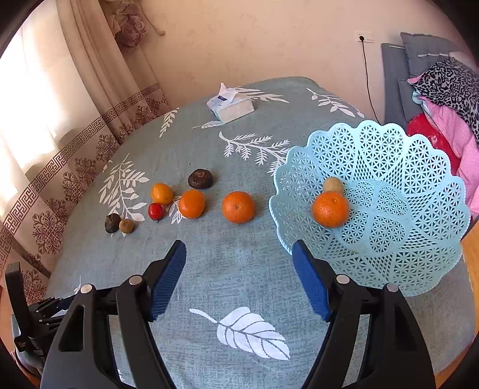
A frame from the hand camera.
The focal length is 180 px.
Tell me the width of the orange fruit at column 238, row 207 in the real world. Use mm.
~40 millimetres.
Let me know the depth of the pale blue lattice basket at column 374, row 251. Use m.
~0.139 metres.
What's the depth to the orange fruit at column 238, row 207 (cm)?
~21.1 centimetres.
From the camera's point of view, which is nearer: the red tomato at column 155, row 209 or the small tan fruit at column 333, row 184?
The small tan fruit.
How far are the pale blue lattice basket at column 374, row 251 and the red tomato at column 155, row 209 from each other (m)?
~0.299 metres.
